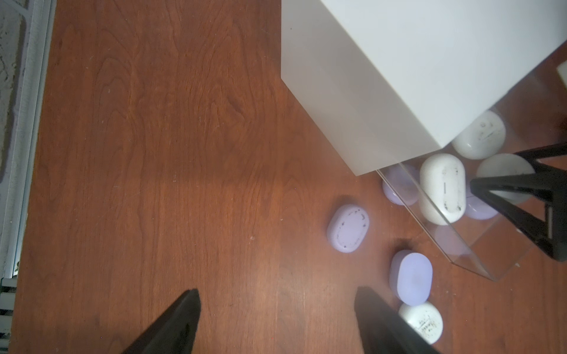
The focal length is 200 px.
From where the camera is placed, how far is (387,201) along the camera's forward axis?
10.60 inches

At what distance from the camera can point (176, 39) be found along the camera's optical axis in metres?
0.284

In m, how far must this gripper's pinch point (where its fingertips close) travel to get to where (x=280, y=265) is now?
0.178

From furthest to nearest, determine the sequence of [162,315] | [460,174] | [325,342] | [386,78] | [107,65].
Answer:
[107,65]
[325,342]
[460,174]
[386,78]
[162,315]

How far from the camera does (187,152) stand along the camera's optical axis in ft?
0.898

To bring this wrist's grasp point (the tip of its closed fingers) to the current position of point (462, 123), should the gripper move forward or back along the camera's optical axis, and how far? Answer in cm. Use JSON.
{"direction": "forward", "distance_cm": 3.2}

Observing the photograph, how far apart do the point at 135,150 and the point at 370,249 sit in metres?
0.346

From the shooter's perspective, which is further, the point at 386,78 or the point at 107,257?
the point at 107,257

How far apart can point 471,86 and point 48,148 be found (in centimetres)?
47.4

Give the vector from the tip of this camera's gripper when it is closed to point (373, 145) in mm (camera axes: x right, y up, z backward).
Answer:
(89, 82, -93)

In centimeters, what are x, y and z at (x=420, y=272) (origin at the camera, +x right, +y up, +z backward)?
(17.2, -10.5, -24.0)

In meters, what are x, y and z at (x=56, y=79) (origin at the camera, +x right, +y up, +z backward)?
(-0.320, 0.136, -0.283)

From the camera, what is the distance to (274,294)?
0.261 metres

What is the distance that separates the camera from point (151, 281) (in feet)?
0.863

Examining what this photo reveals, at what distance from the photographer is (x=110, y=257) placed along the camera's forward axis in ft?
0.871

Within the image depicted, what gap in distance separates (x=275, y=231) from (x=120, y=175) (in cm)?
22.5

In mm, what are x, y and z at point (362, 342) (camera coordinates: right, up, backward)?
(37, -67, -88)

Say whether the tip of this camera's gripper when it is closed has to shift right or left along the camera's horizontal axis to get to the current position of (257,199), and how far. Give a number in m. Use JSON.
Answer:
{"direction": "left", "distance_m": 0.031}

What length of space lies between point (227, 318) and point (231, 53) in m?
0.340

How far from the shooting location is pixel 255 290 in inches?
10.30

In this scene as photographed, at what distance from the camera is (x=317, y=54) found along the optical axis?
0.574 feet

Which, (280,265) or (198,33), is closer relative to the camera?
(280,265)

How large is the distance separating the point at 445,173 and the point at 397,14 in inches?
5.68

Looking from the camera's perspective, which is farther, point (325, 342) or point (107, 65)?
point (107, 65)

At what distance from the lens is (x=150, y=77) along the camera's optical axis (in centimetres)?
28.1

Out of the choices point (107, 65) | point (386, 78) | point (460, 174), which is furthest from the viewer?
point (107, 65)

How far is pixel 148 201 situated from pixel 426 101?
0.316 metres
